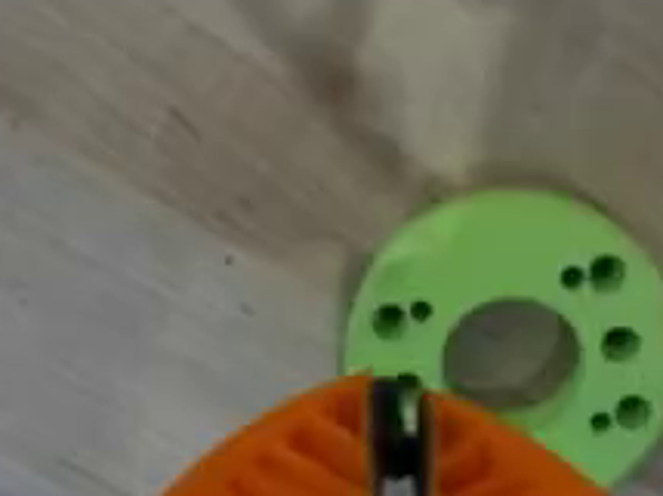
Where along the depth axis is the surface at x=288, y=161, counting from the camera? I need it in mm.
I'd estimate 307 mm.
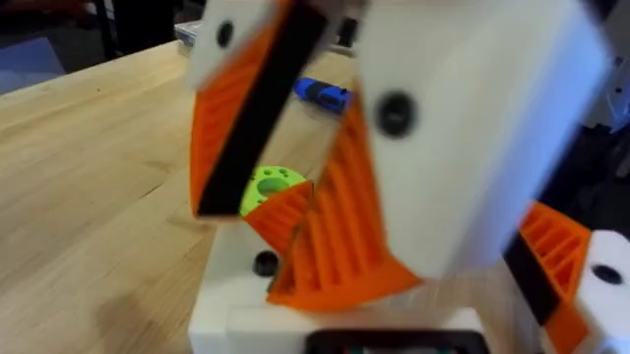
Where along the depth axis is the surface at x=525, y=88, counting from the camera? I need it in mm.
I'd estimate 70 mm.
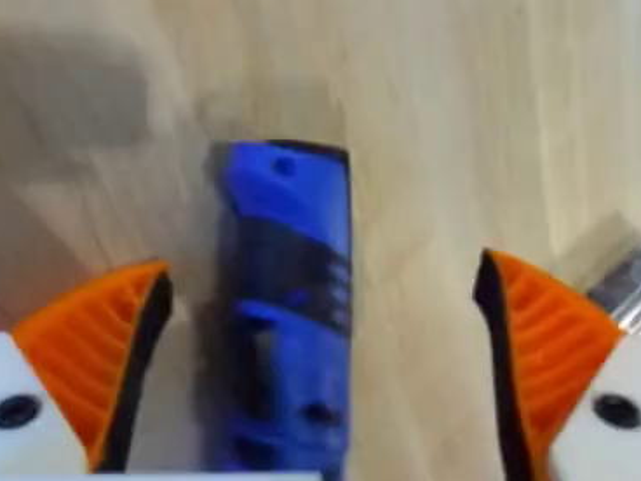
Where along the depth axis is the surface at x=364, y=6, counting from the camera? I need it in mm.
I'd estimate 236 mm.
